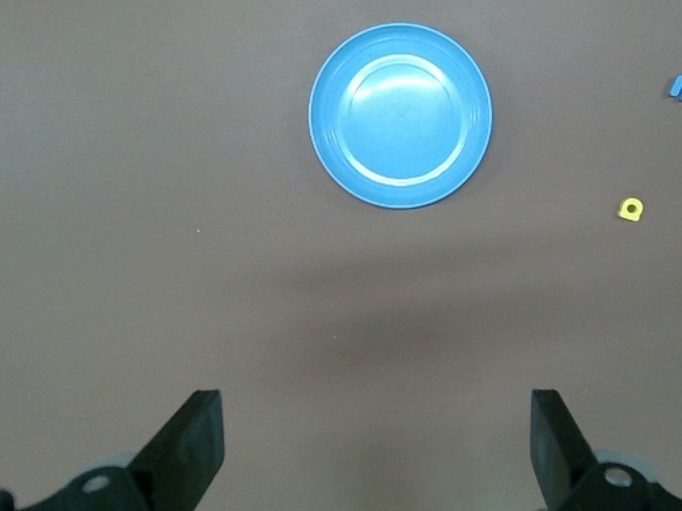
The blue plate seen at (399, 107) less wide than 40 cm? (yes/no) yes
